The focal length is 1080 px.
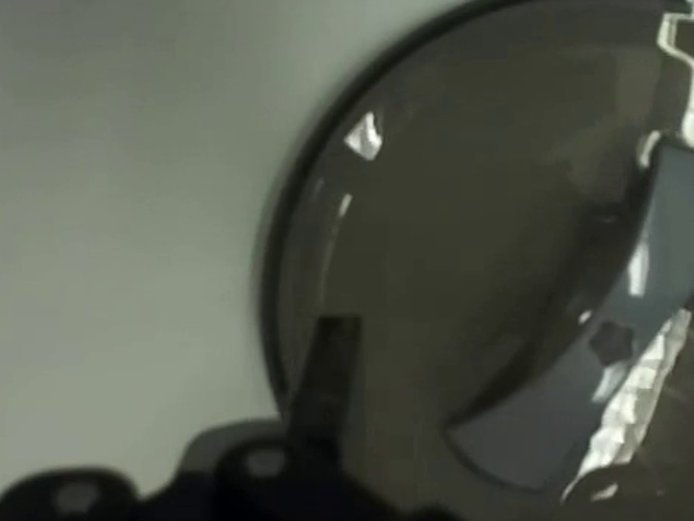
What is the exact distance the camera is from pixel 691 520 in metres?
0.20

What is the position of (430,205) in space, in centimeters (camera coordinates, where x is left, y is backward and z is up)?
(-1.4, -18.2, 0.9)

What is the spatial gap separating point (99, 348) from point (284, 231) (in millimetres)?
38

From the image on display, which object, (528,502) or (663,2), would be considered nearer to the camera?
(663,2)

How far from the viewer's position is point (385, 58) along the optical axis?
0.580 feet

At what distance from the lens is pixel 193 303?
0.620ft

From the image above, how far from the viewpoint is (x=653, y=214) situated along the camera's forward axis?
7.03 inches

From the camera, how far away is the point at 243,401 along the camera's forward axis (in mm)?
194

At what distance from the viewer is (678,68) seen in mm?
176

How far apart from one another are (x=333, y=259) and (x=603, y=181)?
0.05m

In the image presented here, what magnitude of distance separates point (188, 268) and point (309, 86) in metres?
0.04

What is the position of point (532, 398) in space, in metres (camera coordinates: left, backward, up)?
(-0.032, -0.186, -0.024)

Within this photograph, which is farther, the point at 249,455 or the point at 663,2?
the point at 663,2

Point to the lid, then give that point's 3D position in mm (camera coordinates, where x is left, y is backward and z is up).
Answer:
[585,271], at (-42, -185, -2)

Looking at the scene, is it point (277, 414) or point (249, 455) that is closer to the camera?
point (249, 455)

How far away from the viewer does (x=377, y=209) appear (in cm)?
18.3

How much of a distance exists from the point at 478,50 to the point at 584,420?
0.219ft

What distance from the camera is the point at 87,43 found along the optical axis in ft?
0.58
